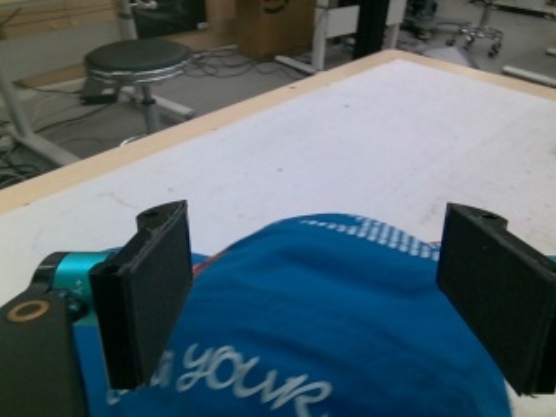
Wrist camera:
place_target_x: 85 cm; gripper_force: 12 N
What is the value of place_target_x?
85 cm
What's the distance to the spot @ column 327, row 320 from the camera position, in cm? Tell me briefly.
About 11.3 centimetres.
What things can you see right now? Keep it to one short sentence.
I can see my gripper fingers, a blue fabric item, a white table, a round stool, a cardboard box and some cables.
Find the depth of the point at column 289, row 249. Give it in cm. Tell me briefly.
Somewhere near 13.7 centimetres.
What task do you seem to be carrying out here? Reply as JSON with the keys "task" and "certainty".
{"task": "reaching for or handling a blue fabric item on a table", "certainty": "moderate"}
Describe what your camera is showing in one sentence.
Two black gripper fingers are spread open around a blue fabric item with white lettering on a white table with a wooden edge, with a round stool and loose cables on the floor behind it.
